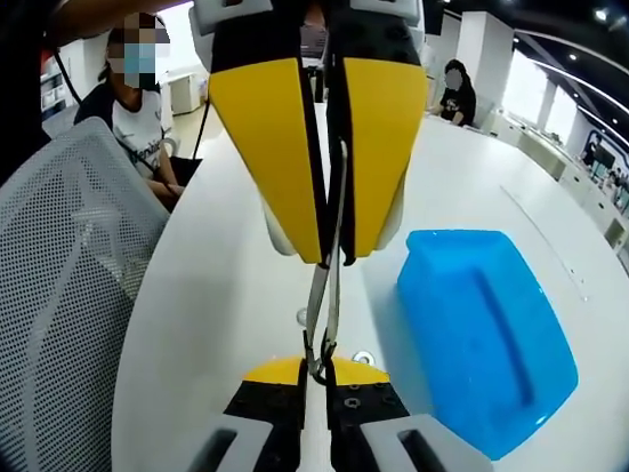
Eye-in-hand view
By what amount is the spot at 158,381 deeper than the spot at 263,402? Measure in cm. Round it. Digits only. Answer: 6
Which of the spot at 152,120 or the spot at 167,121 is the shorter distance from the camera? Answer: spot at 152,120
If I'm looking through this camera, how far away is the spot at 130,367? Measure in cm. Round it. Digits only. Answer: 12
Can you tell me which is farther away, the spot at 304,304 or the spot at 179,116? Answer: spot at 179,116
